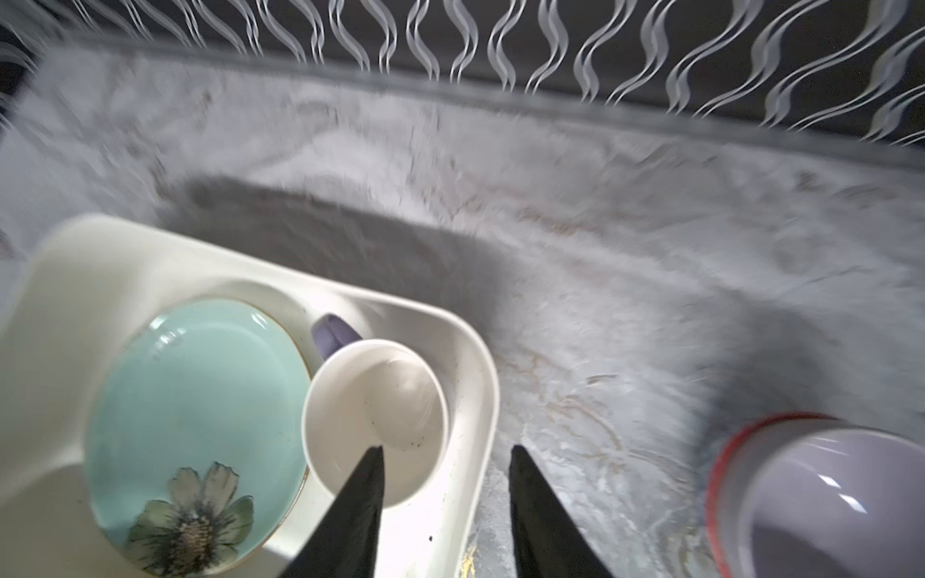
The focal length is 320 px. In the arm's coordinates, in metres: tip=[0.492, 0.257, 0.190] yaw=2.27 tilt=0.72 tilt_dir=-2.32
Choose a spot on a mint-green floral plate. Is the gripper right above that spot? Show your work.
Mint-green floral plate: at (194, 464)
Spot straight below the gripper: (467, 401)
Offset right in the picture: about -0.232 m
Offset up in the picture: about -0.048 m
Picture right, in the arm's axes = (cos(yaw), sin(yaw)) = (cos(2.27), sin(2.27)) = (-0.644, 0.765)
Picture up, in the arm's axes = (-sin(yaw), cos(yaw)) = (-0.765, -0.644)
Move = offset right * picture right + offset up * picture up = -0.232 * (-0.644, 0.765) + (-0.048) * (-0.765, -0.644) = (0.186, -0.147) m
New position = tip + move = (0.492, 0.257) + (0.186, -0.147) = (0.678, 0.110) m
Length of the move = sqrt(0.186^2 + (-0.147)^2) = 0.237 m
Lined up (within 0.02 m)? 0.237 >= 0.02, so no
